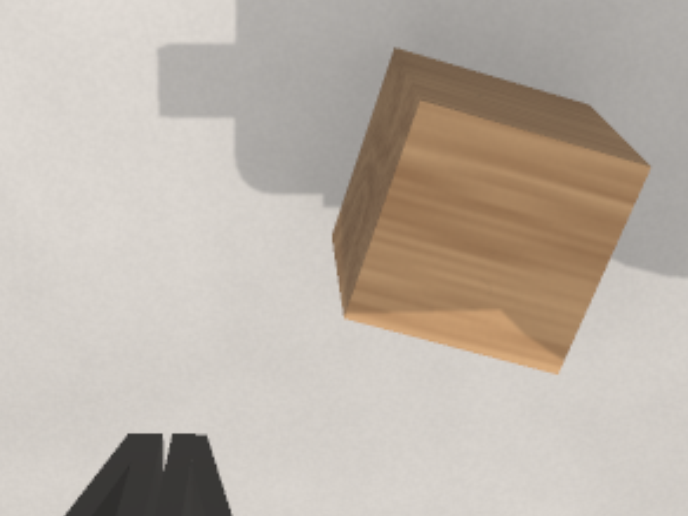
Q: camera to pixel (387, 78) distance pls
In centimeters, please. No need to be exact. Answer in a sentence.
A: The range from the camera to pixel (387, 78) is 15 cm.
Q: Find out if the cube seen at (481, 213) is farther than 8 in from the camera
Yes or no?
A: No
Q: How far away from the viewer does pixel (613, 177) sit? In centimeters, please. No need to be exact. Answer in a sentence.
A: Pixel (613, 177) is at a depth of 13 cm.
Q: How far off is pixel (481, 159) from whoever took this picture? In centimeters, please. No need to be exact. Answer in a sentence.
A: From the viewpoint of this photo, pixel (481, 159) is 13 cm away.
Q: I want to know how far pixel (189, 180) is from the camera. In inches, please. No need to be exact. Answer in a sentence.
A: Seen from the camera, pixel (189, 180) lies at a depth of 6 in.
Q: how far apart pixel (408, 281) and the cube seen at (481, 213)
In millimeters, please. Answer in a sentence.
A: The direct distance between pixel (408, 281) and the cube seen at (481, 213) works out to 12 mm.
